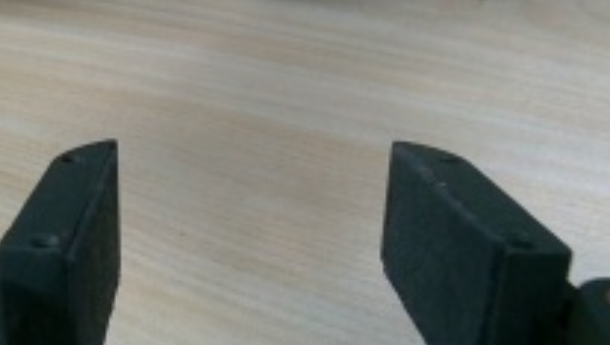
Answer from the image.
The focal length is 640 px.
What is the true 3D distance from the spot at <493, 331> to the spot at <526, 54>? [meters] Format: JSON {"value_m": 0.126}
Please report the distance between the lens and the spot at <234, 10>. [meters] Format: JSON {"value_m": 0.212}
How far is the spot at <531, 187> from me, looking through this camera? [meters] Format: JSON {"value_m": 0.167}
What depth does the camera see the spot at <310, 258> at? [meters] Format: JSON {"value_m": 0.164}
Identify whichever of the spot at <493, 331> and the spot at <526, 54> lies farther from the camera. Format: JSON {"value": "spot at <526, 54>"}
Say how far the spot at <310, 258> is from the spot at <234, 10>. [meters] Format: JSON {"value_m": 0.093}
